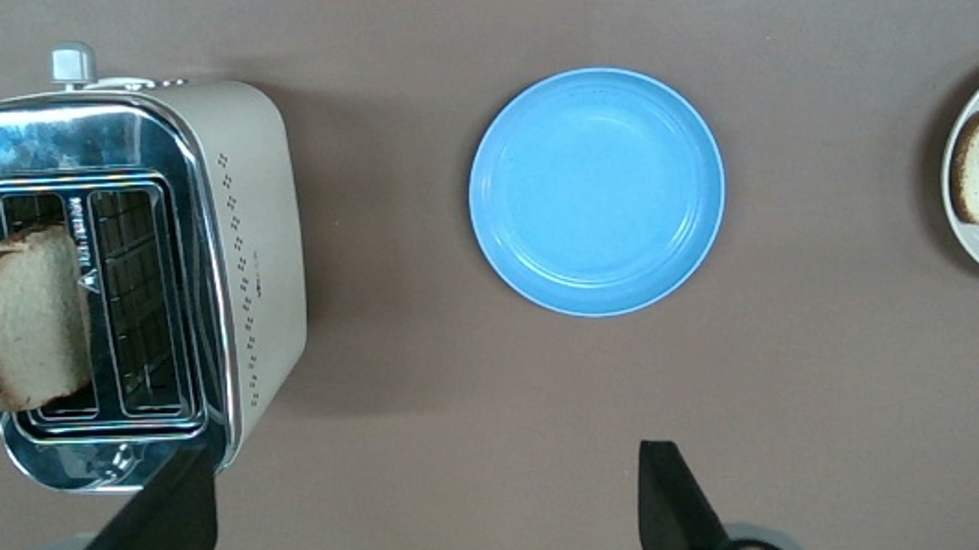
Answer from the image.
the blue plate at x=595, y=170 span across: 7.8 in
the blue plate at x=595, y=170 / the toaster at x=165, y=178 distance: 12.6 in
